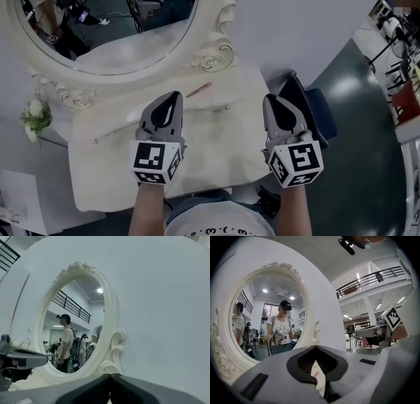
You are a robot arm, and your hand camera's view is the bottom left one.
Query: Which of point (60, 278) and point (56, 376) is at the front, depth-wise?
Result: point (56, 376)
Query: Find the distance between point (67, 285) and the camera. I need it in cm.
Result: 56.3 centimetres
Query: Which sits closer to the camera, point (54, 275) or point (169, 271), in this frame?
Result: point (169, 271)
Query: What distance separates point (63, 373) from the camera? I need it in cm.
Result: 35.7 centimetres
Query: What's the depth to point (161, 337)? I need it in cm.
Result: 30.6 centimetres
